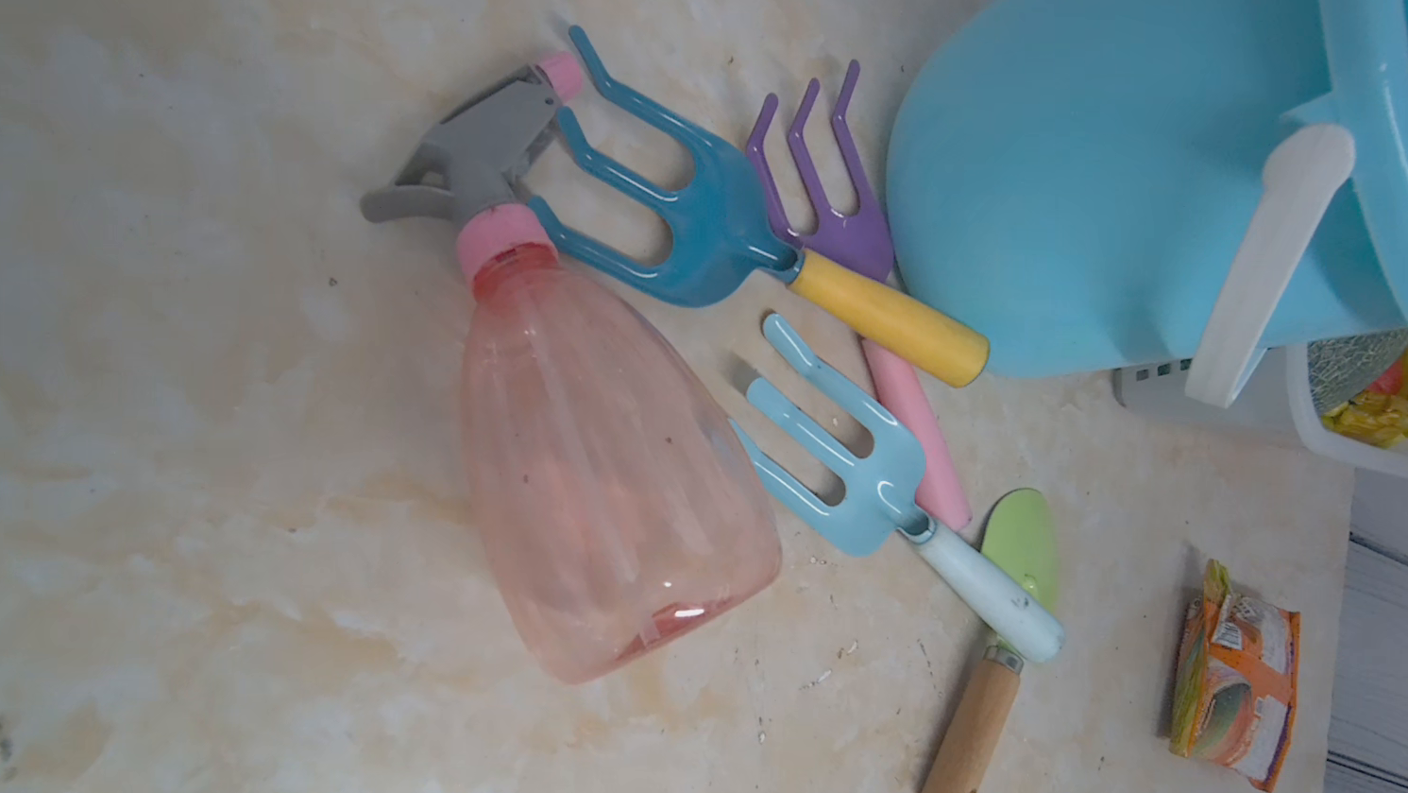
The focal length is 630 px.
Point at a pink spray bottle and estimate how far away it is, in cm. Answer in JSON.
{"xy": [622, 508], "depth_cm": 16.5}
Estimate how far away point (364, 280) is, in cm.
20.7
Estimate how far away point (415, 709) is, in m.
0.211
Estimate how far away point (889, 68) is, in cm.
32.9
